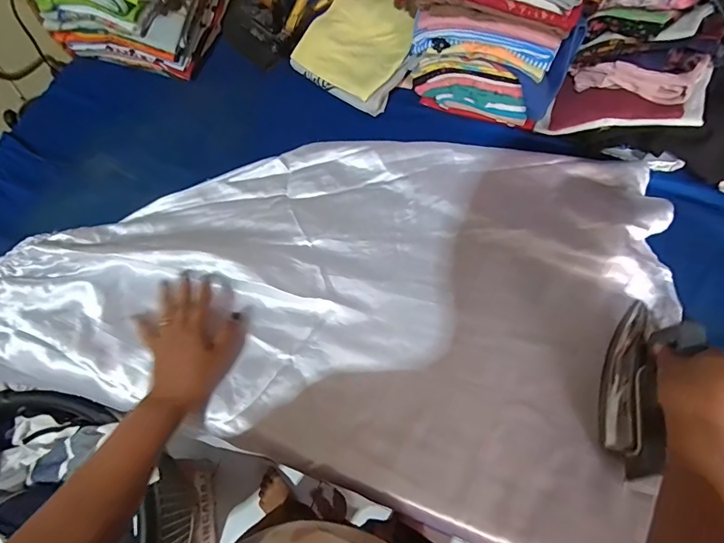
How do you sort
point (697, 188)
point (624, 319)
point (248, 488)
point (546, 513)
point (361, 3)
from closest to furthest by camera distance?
point (546, 513), point (624, 319), point (697, 188), point (361, 3), point (248, 488)

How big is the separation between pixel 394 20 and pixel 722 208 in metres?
0.581

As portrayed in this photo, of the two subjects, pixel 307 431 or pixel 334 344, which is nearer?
pixel 307 431

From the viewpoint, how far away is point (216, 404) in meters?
0.473

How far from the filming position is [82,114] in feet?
2.339

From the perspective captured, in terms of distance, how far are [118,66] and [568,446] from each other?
0.933 metres

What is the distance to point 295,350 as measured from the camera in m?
0.511

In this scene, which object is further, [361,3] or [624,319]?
[361,3]

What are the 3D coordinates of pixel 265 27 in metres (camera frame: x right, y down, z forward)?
(-0.179, -0.451, 0.731)

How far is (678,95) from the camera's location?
1.721ft

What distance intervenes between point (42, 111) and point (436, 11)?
69.3 cm

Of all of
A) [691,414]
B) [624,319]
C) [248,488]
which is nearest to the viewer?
[691,414]

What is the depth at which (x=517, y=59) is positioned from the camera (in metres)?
0.545

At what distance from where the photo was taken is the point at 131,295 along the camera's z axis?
1.735ft

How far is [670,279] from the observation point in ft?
1.808

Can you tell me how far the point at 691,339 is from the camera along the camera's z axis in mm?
431

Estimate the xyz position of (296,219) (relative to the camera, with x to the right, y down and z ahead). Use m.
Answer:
(-0.095, -0.075, 0.580)

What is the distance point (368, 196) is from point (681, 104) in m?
0.434

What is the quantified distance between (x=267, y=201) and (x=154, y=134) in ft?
0.943

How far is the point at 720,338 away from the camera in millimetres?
521

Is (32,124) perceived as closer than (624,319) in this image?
No

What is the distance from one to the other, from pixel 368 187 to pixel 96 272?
0.403 m

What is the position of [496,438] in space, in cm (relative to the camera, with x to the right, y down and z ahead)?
(15.2, 18.9, 45.6)
